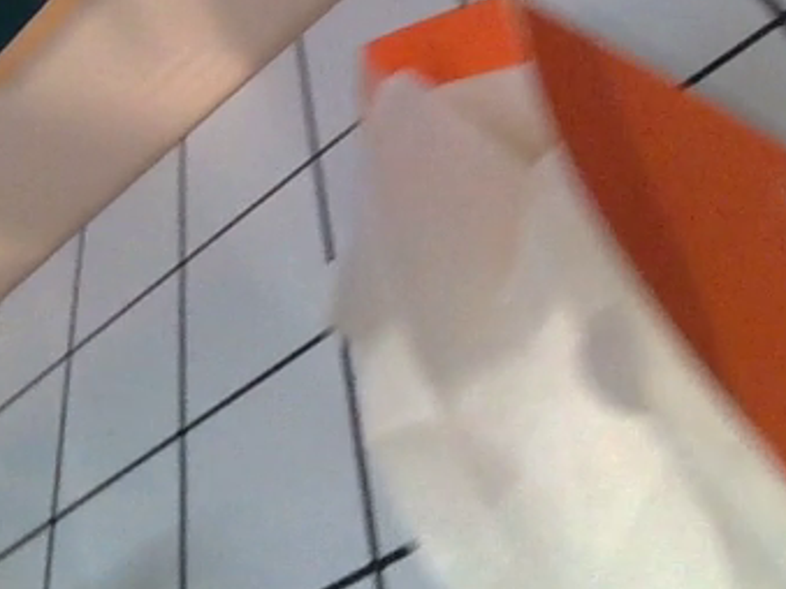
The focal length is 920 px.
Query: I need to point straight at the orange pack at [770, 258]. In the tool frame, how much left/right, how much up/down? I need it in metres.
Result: 0.076 m right and 0.023 m down
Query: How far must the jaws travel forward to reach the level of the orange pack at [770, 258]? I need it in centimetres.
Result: about 8.7 cm
